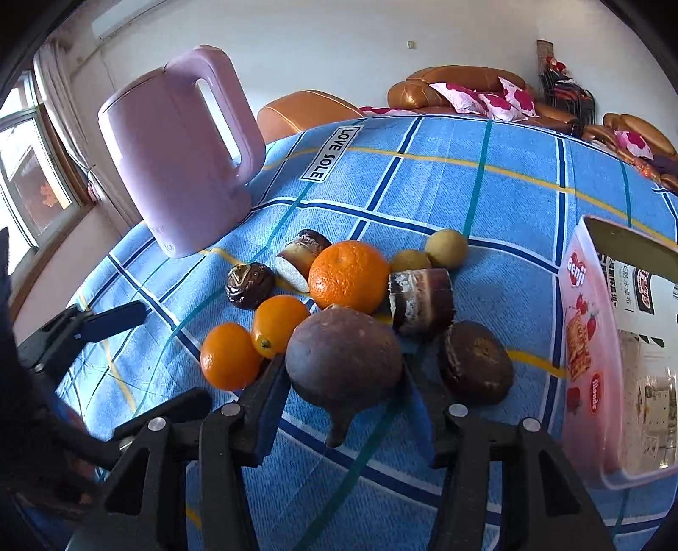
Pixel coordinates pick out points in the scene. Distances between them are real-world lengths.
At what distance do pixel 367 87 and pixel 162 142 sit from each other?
2296 mm

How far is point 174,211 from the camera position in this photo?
22.6cm

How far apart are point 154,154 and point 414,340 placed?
27.8 centimetres

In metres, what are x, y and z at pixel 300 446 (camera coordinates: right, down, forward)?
(-0.020, 0.075, 0.109)

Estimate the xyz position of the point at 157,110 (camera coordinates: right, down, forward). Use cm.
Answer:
(-17.5, -17.2, 15.3)

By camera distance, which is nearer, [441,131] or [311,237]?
[311,237]

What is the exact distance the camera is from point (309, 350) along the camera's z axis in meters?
0.10

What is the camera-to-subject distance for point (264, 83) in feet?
4.78

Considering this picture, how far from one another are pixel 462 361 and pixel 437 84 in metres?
2.37

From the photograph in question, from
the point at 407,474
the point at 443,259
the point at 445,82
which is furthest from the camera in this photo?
the point at 445,82

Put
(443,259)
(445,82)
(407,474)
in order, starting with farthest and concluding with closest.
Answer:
(445,82) → (443,259) → (407,474)

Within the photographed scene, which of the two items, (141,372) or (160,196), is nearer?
(141,372)

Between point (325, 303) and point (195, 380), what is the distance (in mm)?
99

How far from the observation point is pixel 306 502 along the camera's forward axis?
8.9 cm

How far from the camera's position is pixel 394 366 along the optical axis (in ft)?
0.33

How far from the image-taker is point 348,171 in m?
0.23

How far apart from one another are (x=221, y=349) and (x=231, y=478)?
3.43 inches

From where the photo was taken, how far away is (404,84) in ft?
5.52

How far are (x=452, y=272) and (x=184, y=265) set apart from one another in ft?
0.86

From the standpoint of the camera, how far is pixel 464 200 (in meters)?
0.18

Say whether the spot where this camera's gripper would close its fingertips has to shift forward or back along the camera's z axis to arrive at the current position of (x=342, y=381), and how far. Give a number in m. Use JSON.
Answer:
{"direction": "back", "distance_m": 0.036}

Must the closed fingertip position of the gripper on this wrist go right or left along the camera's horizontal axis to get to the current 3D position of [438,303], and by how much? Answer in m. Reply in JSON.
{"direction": "right", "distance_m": 0.044}

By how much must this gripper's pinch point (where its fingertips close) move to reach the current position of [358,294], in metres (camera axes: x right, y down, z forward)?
(0.007, -0.035, 0.005)

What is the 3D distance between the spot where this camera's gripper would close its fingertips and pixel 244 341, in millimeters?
54

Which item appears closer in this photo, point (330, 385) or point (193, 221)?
point (330, 385)

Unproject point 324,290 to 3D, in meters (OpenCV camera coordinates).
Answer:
(-0.009, -0.001, 0.139)

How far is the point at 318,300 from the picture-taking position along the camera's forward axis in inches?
5.70
